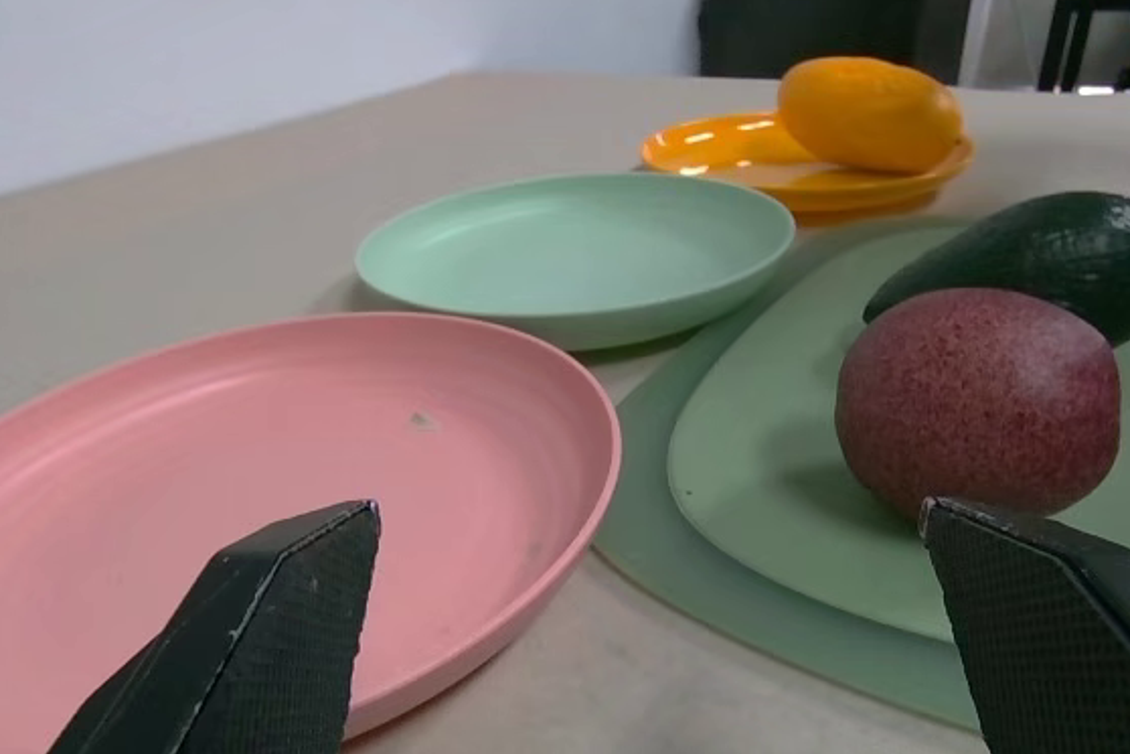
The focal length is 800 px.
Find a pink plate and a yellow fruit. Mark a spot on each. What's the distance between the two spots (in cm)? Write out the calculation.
Pink plate: pixel (77, 513), depth ~ 22.9 cm
Yellow fruit: pixel (869, 114), depth ~ 45.6 cm
Difference in the image plane ~ 37.9 cm
Depth difference = 45.6 - 22.9 = 22.7 cm
Straight-line distance = sqrt(difference in the image plane**2 + depth difference**2) = sqrt(37.9**2 + 22.7**2) = 44.2 cm
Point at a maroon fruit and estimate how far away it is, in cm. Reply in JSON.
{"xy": [977, 394], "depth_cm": 17.3}
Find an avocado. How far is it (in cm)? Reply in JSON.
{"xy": [1090, 252], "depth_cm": 23.6}
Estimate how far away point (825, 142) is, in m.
0.480
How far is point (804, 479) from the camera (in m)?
0.217
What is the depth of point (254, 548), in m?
0.079
